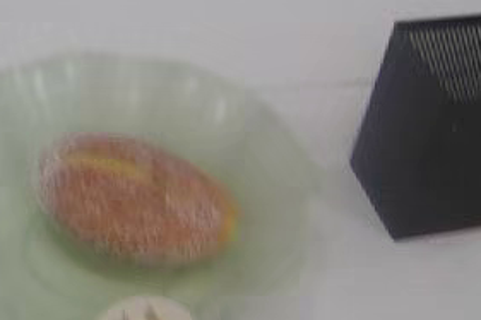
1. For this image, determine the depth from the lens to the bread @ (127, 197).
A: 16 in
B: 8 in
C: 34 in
A: 16 in
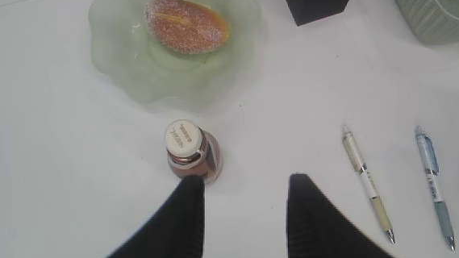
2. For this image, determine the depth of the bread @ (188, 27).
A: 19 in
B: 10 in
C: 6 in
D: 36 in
A: 19 in
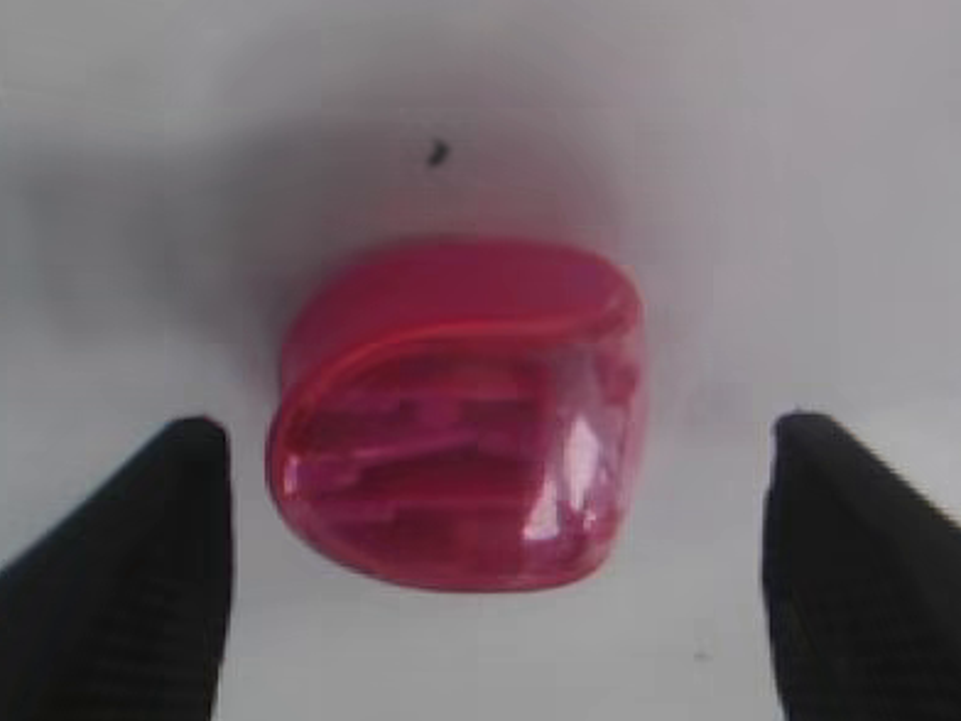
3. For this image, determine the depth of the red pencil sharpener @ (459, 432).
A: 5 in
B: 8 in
A: 5 in
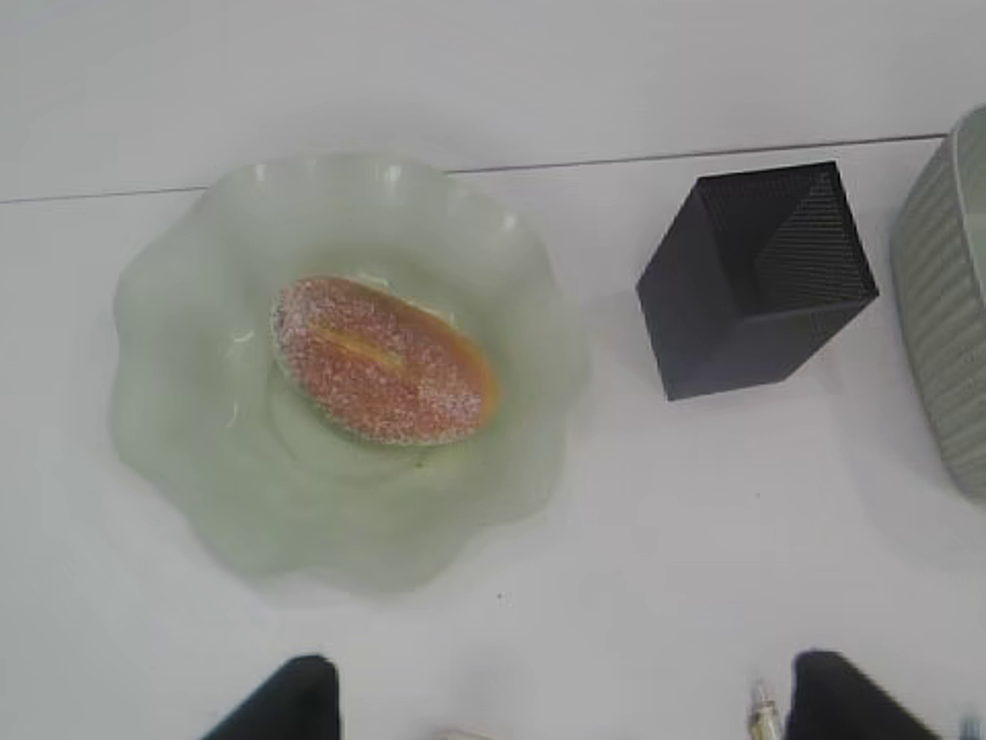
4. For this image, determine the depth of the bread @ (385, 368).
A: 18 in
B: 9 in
A: 18 in
